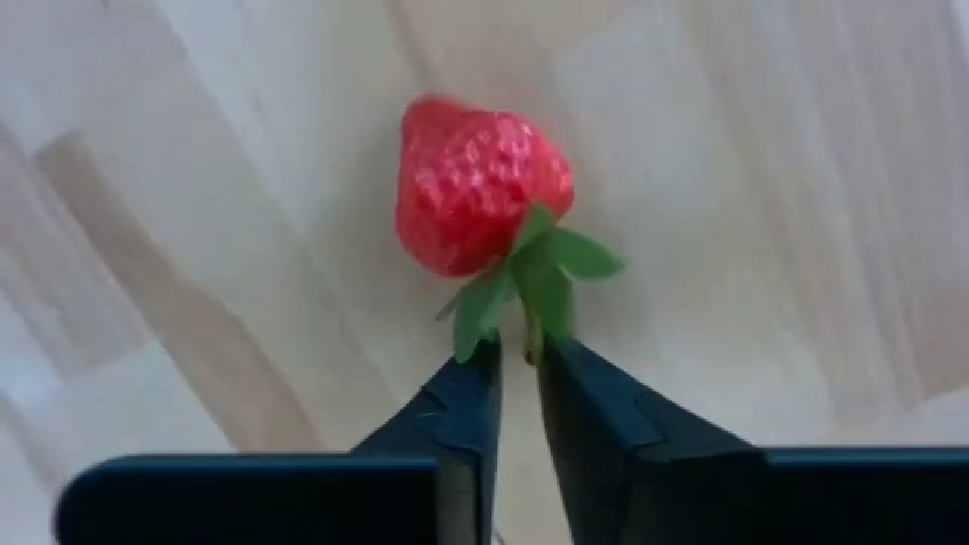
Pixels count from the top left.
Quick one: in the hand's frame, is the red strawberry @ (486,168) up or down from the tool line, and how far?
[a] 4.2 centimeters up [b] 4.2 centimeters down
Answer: [a] 4.2 centimeters up
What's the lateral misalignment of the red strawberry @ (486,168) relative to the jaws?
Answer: 1.0 centimeters to the left
